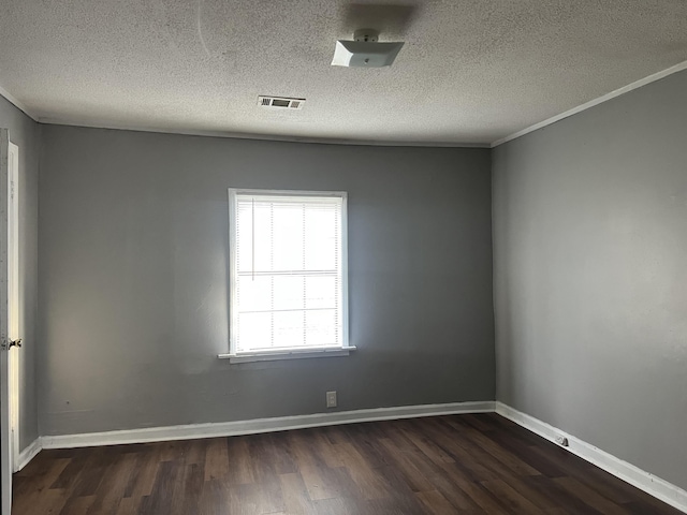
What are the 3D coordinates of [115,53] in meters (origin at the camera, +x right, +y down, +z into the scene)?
(-1.12, -1.00, 2.53)

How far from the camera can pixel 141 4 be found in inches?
80.9

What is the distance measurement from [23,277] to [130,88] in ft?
4.99

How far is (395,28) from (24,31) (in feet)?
5.40

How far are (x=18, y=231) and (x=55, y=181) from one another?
0.53 metres

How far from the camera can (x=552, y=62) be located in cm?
270

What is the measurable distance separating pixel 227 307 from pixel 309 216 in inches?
39.3

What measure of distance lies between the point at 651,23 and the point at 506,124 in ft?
5.65

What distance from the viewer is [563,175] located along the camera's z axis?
12.2 ft

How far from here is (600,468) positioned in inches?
131

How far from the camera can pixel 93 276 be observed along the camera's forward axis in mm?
3854

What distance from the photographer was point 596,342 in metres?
3.42

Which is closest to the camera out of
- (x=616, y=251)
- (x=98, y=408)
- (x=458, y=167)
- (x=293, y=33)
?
(x=293, y=33)

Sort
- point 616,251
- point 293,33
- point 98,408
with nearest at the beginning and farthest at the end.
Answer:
point 293,33
point 616,251
point 98,408

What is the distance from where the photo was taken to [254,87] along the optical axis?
3045mm

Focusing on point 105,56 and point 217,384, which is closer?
point 105,56

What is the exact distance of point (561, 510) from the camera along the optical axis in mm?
2812

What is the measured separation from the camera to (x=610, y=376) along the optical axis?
3.30 meters

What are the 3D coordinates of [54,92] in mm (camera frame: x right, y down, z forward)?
(-1766, -1006, 3146)

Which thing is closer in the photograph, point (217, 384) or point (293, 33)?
point (293, 33)

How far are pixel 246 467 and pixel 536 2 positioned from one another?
10.2 ft

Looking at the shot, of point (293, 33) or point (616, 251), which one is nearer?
point (293, 33)

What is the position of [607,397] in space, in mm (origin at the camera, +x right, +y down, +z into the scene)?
(1699, 903, 3324)
